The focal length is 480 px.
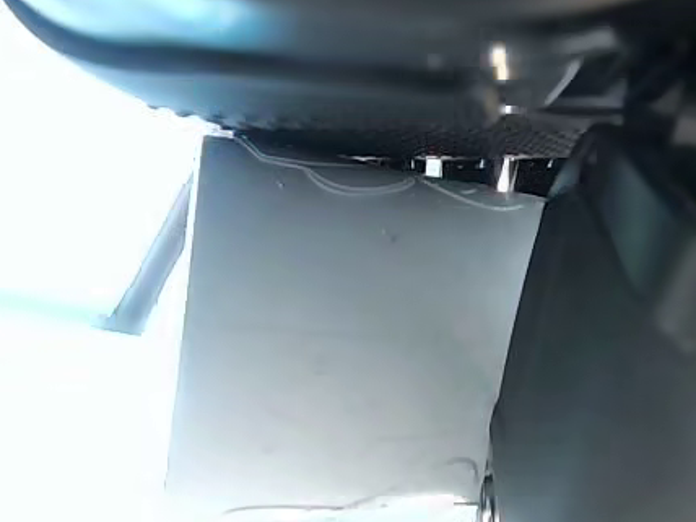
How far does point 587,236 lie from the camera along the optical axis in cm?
4.7

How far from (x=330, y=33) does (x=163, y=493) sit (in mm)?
65

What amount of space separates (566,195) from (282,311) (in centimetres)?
4.5

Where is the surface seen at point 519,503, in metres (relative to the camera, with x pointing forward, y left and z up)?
(0.060, -0.023, -0.032)

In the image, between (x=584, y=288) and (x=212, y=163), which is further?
(x=212, y=163)

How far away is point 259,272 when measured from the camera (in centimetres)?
7.6

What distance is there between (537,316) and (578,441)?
0.049ft

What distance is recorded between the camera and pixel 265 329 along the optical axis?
76 millimetres

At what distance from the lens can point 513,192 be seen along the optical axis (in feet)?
0.26

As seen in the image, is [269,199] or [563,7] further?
[269,199]

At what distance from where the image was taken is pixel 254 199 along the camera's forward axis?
0.256 feet

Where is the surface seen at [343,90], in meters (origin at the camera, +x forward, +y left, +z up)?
(0.055, 0.000, 0.019)

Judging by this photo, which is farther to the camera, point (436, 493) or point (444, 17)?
point (436, 493)

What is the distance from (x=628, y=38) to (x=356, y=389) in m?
0.06

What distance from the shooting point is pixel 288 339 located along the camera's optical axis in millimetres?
76

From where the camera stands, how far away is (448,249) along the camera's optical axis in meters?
0.08

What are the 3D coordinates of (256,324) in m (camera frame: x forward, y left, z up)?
(0.076, 0.014, -0.010)

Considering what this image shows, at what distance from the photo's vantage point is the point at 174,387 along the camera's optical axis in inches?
2.93

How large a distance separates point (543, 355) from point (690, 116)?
0.095 ft

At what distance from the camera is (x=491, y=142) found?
0.215 ft

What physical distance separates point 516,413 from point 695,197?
0.03 meters
